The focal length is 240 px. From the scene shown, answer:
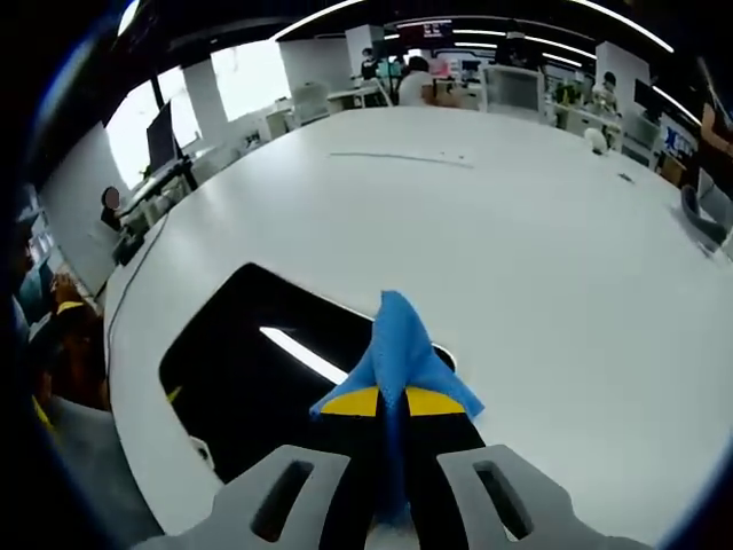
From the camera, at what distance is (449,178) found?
29.8cm

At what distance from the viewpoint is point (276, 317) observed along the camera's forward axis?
17.3 cm

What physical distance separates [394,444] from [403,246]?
0.163 metres

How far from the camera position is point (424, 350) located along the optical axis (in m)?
0.121

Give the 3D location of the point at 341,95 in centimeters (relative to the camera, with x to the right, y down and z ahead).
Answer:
(-59.3, -275.3, 279.8)

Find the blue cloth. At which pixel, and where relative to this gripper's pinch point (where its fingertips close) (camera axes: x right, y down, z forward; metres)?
(399, 350), offset (-0.003, -0.021, -0.013)

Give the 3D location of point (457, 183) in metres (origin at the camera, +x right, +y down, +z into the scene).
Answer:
(0.098, -0.125, 0.285)

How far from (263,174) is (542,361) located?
55.0cm

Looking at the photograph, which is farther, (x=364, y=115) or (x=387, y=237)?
(x=364, y=115)

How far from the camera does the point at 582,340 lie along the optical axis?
0.126 metres

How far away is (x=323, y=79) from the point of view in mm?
4109

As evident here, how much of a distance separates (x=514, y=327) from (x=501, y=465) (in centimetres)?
11.8

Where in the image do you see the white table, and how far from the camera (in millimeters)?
[550,252], 185 millimeters

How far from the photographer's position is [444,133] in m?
0.461

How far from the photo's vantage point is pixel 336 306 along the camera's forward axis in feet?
0.567

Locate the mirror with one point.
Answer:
[258, 367]

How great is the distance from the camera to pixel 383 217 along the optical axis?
0.250 m

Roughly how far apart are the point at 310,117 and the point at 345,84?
3.143m

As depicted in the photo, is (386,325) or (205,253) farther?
(205,253)
